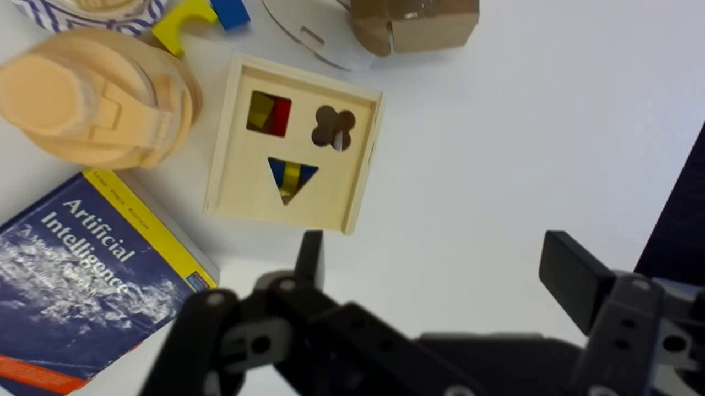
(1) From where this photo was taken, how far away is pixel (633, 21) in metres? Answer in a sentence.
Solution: Seen from the camera, pixel (633, 21) lies at a depth of 0.549 m.
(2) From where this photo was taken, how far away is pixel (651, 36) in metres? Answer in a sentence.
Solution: Seen from the camera, pixel (651, 36) lies at a depth of 0.565 m.
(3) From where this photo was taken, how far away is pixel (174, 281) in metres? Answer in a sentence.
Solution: Seen from the camera, pixel (174, 281) lies at a depth of 0.439 m.
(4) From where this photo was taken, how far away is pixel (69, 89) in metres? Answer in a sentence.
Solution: Seen from the camera, pixel (69, 89) lies at a depth of 0.202 m.
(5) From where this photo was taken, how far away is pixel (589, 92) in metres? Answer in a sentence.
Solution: Seen from the camera, pixel (589, 92) lies at a depth of 0.561 m.
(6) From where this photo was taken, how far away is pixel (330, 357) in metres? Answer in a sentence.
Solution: Seen from the camera, pixel (330, 357) lies at a depth of 0.092 m.
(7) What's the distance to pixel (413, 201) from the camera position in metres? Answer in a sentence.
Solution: Pixel (413, 201) is at a depth of 0.533 m.
